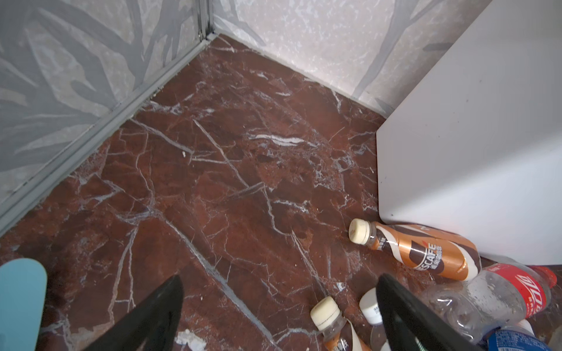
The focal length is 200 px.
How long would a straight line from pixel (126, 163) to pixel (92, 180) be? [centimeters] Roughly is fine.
4
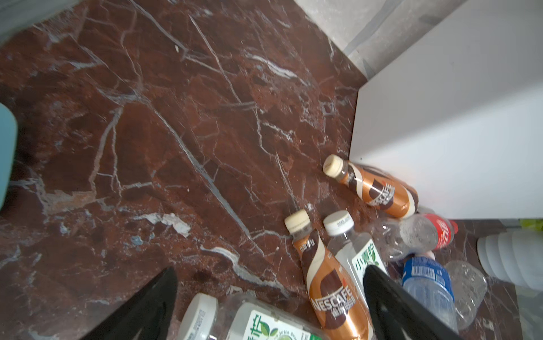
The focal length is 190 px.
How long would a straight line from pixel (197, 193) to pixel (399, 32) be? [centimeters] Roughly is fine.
51
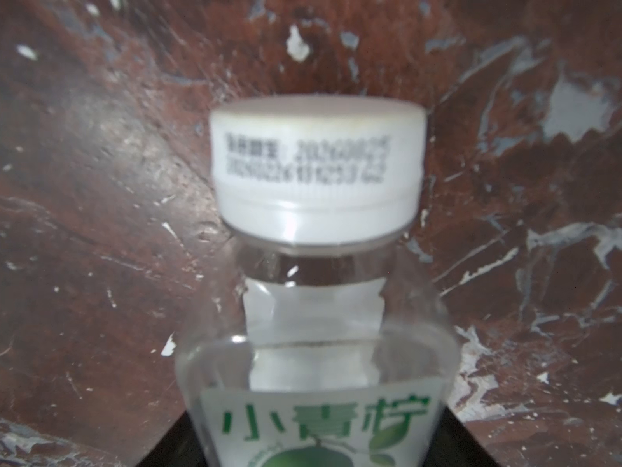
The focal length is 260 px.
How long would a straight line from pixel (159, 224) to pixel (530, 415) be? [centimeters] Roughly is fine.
20
